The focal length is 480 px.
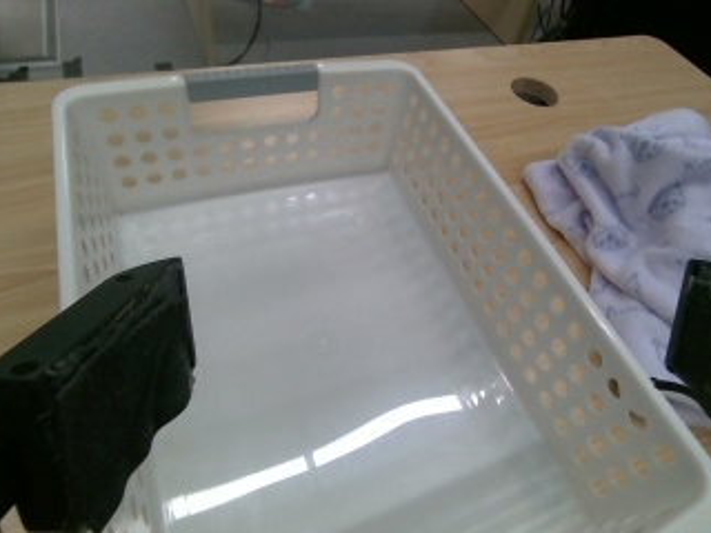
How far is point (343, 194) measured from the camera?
0.348 meters

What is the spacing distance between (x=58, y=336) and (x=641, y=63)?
65.6cm

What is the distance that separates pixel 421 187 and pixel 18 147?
27.8cm

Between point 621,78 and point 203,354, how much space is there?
20.43 inches

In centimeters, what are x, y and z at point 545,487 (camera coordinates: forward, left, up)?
(23.9, -9.6, -11.2)

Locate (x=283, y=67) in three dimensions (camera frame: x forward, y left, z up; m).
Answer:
(0.296, 0.044, 0.121)

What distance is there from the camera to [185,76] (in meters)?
0.276

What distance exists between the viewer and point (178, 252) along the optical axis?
30.1 cm

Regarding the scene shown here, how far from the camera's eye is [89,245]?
228 millimetres

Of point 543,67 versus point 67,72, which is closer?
point 543,67

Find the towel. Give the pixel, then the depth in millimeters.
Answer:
[676, 194], 305 millimeters

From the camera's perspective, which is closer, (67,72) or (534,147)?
(534,147)

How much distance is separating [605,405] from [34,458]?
0.219 metres

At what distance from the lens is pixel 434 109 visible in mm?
295

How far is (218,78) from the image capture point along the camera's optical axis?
0.279m

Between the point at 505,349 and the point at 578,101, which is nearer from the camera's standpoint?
the point at 505,349

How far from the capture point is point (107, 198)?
0.293 m

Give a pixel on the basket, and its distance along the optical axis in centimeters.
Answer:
[76, 167], 24.2 centimeters

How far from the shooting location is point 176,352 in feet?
0.272
